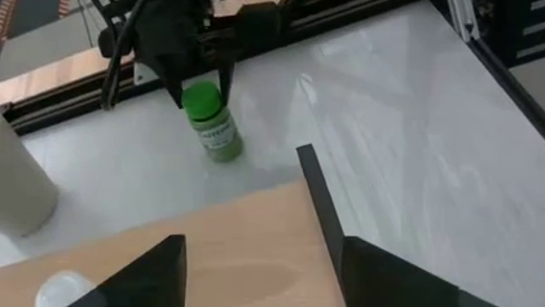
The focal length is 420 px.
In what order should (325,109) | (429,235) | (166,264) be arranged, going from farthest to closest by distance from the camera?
(325,109) > (429,235) > (166,264)

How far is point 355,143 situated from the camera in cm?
51.2

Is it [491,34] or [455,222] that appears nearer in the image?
[455,222]

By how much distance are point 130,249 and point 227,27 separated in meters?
0.251

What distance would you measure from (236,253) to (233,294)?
0.029m

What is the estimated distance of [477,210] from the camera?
43.3 cm

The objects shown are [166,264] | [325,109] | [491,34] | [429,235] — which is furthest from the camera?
[491,34]

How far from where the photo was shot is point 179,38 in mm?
372

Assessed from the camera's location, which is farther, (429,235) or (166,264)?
(429,235)

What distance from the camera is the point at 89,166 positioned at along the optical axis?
0.576 m

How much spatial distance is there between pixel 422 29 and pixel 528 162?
0.240m

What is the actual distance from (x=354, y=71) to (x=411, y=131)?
0.125 m

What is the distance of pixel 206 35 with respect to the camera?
16.76 inches

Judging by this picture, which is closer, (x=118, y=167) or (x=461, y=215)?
(x=461, y=215)

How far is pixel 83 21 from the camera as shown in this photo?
2.479 meters

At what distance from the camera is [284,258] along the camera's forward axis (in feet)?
0.915

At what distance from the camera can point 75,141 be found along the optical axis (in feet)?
2.017

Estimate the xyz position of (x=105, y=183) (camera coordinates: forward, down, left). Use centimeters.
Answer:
(55.0, 4.0, 22.8)

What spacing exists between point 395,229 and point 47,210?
0.431 meters

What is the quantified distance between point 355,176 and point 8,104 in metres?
0.600

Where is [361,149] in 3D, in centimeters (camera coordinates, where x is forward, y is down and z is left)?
(50.5, -0.4, -10.2)

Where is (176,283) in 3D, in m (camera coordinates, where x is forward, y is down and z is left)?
(0.087, 0.028, 0.021)

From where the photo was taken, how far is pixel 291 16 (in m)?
0.628
